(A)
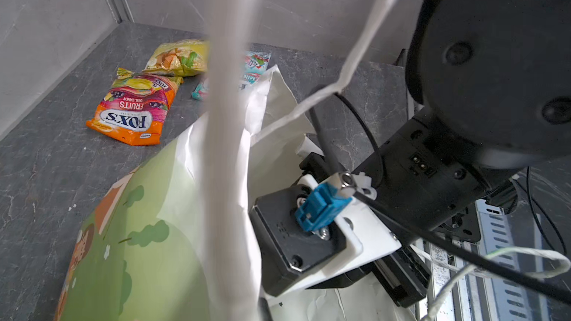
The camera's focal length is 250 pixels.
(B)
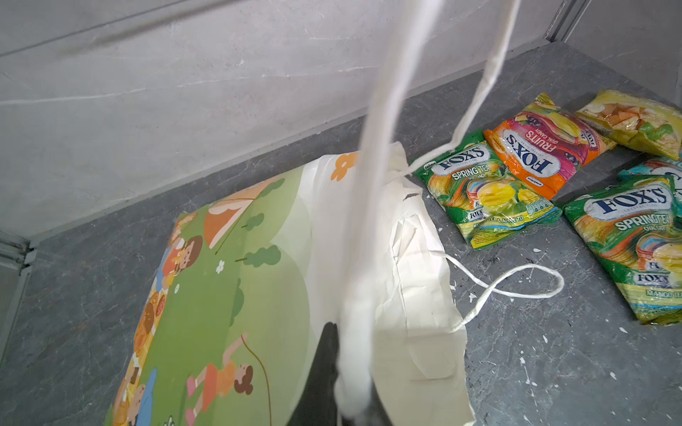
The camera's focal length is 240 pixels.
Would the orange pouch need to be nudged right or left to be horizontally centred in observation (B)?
left
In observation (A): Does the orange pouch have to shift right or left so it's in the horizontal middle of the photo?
right
